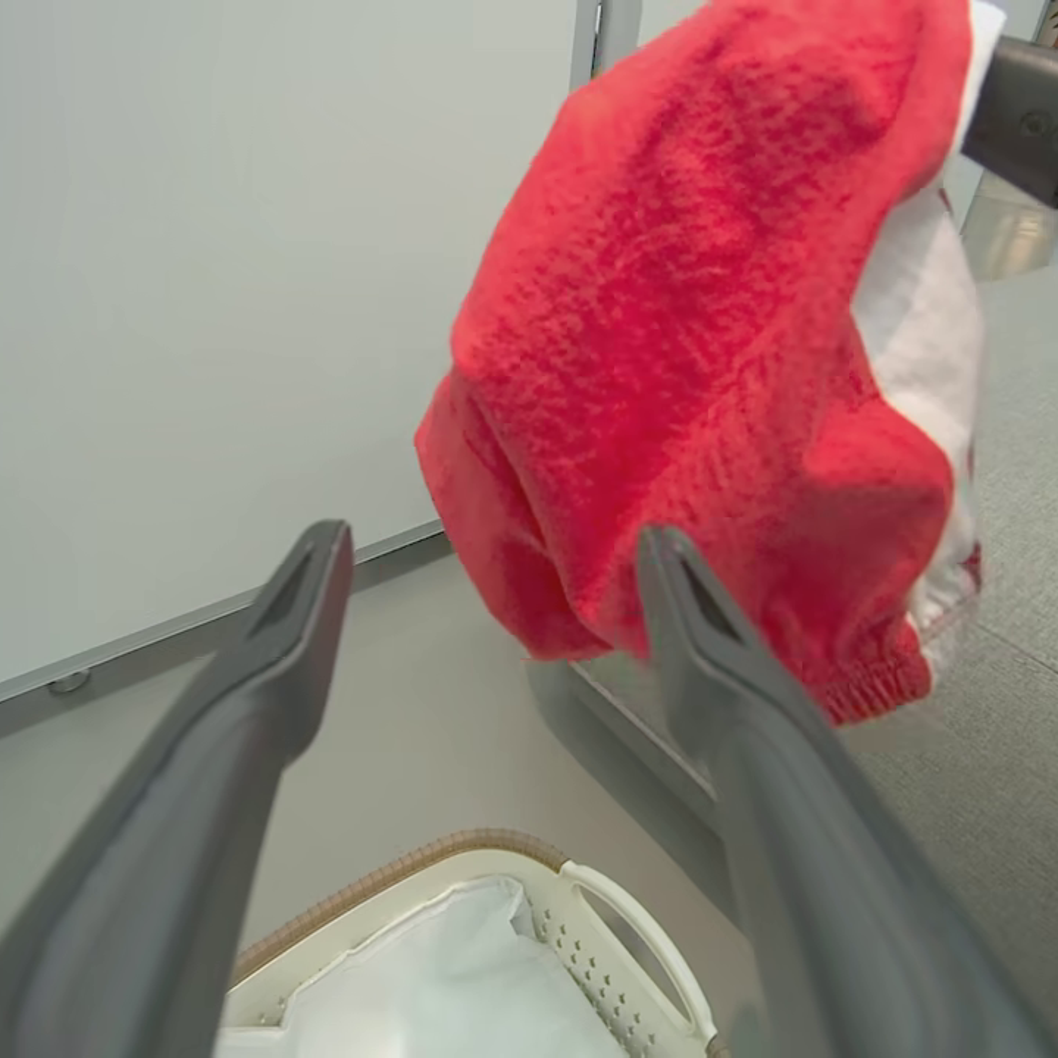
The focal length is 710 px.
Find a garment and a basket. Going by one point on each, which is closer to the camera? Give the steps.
Garment: at (711, 379), depth ≈ 15.3 cm
Basket: at (450, 861), depth ≈ 43.8 cm
Depths: 15.3 < 43.8
Answer: garment
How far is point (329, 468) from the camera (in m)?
0.716
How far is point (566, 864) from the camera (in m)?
0.424
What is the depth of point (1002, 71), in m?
0.135
